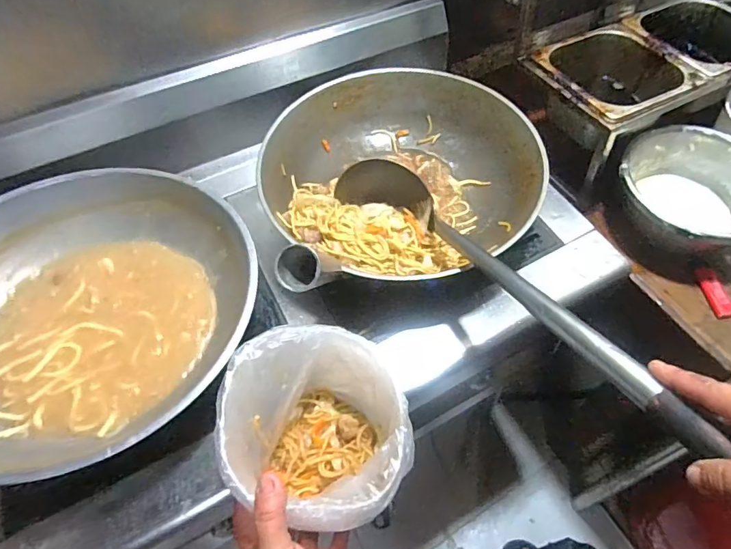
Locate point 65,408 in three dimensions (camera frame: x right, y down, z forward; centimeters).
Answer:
(-28.7, 12.9, 48.6)

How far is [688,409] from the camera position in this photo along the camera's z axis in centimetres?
28.4

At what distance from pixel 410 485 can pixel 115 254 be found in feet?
2.947

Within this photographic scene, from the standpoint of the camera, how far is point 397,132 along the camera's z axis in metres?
0.687

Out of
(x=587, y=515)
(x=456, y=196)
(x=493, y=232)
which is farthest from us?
(x=587, y=515)

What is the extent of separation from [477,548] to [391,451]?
97.7 centimetres

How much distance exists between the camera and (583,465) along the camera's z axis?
1.174 m

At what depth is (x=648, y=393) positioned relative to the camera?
0.305 meters

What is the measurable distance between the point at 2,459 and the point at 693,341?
28.55 inches

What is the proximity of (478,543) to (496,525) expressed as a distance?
6.2 centimetres

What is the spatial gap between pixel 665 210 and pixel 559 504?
0.805m

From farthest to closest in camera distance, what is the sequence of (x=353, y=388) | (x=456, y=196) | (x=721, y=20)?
(x=721, y=20), (x=456, y=196), (x=353, y=388)

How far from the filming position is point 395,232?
1.726 ft

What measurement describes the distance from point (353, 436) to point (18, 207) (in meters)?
0.453

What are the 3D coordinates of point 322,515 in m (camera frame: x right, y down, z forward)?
(-0.028, 0.162, 0.327)

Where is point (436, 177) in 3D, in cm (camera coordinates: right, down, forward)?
(9.9, -13.3, 64.7)

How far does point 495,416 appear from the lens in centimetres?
127.2

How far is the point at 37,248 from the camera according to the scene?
581 millimetres

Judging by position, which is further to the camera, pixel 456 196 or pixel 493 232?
pixel 456 196

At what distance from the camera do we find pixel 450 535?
1.141 metres

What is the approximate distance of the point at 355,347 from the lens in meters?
0.413

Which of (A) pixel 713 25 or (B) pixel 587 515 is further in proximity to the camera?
(B) pixel 587 515

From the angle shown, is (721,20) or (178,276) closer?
(178,276)
